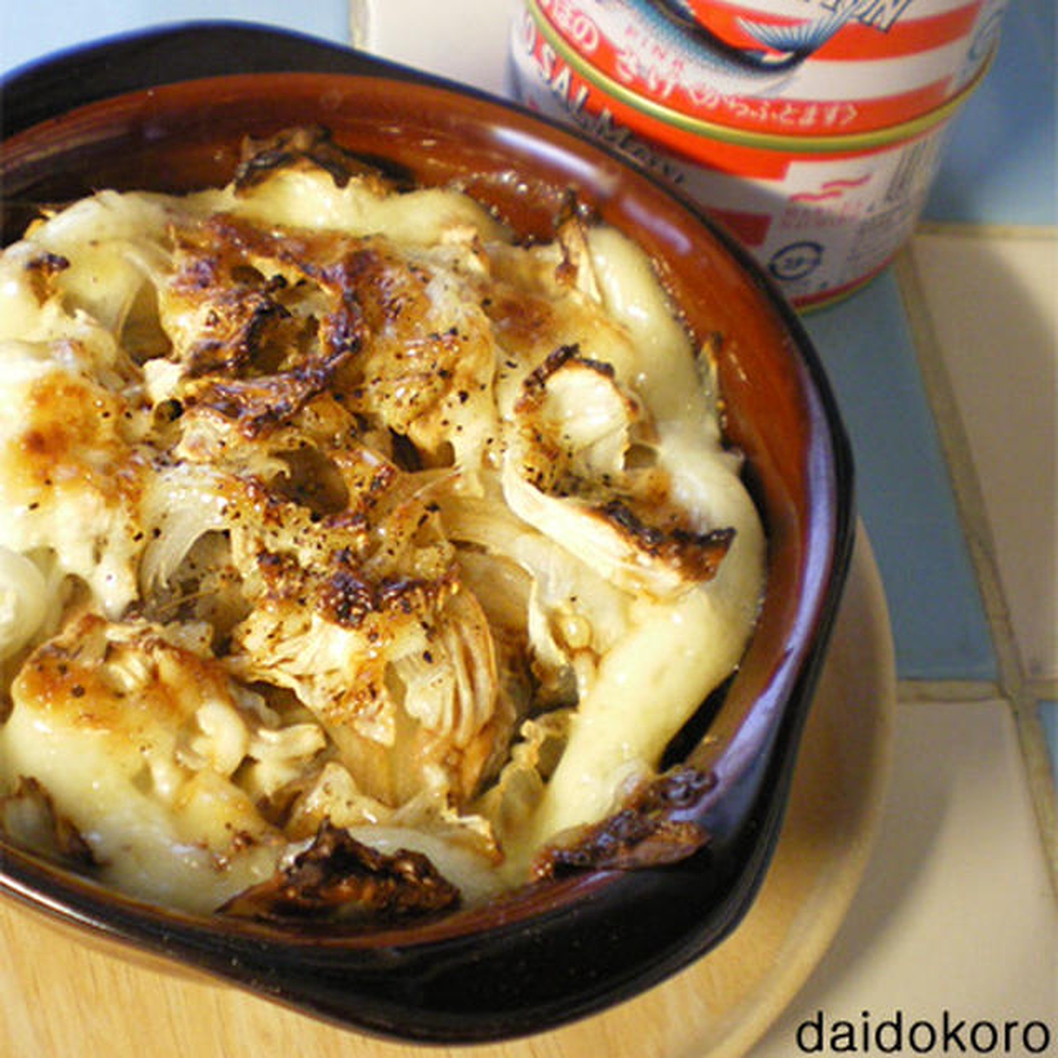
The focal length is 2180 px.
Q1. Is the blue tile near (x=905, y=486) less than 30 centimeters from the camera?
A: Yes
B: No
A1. B

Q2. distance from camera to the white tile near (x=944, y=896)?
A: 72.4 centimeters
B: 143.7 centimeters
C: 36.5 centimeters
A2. C

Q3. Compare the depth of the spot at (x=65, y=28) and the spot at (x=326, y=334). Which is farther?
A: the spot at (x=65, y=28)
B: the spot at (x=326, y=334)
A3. A

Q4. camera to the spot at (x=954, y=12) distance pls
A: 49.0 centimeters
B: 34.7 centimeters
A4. B

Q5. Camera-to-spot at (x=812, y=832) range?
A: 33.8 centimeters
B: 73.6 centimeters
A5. A

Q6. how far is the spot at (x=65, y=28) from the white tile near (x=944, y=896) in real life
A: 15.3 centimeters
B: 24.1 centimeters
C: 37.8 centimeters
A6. B

